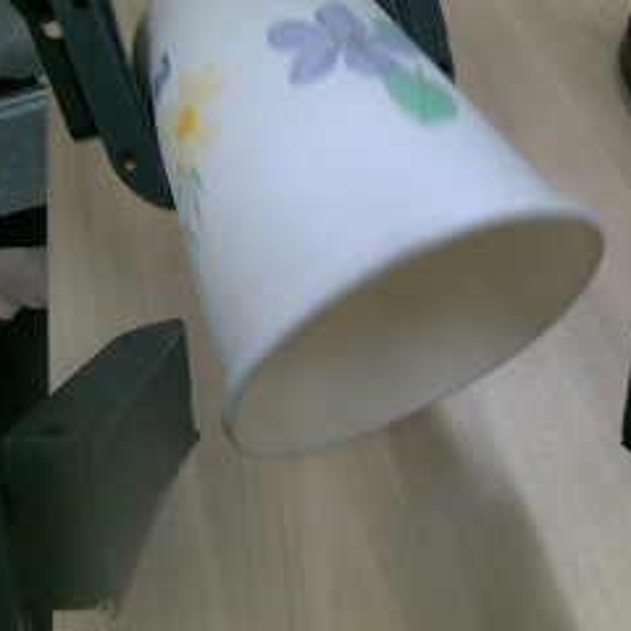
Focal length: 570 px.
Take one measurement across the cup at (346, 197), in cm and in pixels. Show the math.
Actual size ≈ 5.1 cm
Edge pixels: (184, 238), (518, 155)
Size in pixels = √((518 - 184)² + (238 - 155)²) = 344 px
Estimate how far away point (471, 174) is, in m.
0.07
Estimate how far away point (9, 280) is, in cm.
27.9
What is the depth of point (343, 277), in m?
0.06
